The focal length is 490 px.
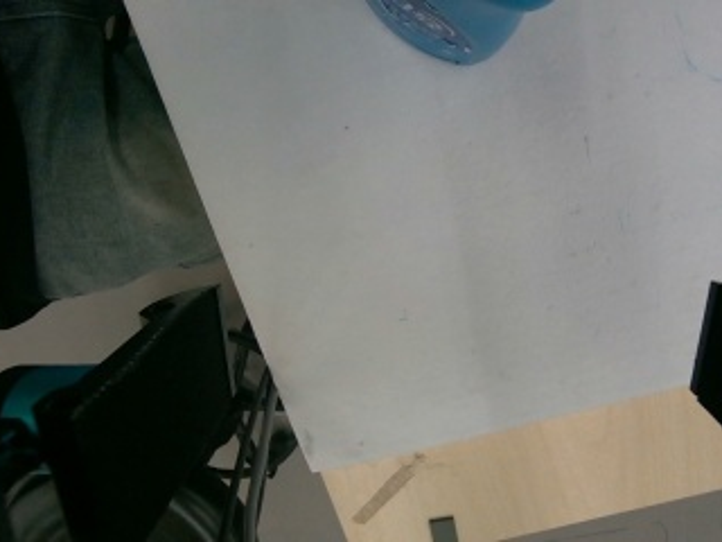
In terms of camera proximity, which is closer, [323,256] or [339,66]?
[339,66]

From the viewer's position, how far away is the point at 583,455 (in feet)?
1.15

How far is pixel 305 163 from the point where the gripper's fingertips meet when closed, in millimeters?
212

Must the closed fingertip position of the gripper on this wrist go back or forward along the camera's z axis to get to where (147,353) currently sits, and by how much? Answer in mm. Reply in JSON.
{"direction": "back", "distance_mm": 35}

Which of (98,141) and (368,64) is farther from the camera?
(98,141)

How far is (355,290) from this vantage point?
0.32 metres

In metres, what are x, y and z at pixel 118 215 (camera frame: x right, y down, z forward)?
(-0.185, -0.043, 0.395)

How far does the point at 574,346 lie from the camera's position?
12.52 inches

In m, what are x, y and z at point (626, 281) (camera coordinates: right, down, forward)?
(0.173, 0.007, 0.304)

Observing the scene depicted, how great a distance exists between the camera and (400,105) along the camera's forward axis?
0.948 feet

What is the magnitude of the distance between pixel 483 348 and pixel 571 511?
16.1 centimetres

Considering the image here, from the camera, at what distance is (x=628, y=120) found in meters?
0.28

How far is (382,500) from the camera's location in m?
0.38

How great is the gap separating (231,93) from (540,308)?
234mm

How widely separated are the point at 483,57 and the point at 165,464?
25.8 centimetres

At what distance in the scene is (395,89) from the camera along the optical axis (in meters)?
0.29

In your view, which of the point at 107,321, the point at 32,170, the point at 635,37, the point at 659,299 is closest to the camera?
the point at 635,37

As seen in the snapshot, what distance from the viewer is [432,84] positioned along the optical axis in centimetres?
28.4

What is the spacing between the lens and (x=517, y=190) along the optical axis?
295 millimetres

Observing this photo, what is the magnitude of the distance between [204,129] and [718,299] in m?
0.29

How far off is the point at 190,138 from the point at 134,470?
0.27 meters

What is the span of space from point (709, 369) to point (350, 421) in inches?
11.08

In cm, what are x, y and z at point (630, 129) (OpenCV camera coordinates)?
(16.2, -8.5, 28.0)

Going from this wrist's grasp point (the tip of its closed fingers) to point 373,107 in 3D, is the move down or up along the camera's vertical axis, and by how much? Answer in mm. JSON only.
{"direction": "up", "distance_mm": 103}

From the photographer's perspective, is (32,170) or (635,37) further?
(32,170)

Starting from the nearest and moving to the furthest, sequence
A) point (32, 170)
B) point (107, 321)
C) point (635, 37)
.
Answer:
point (635, 37), point (32, 170), point (107, 321)

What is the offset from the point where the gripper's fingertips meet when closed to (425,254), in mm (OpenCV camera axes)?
(22, -17, 200)
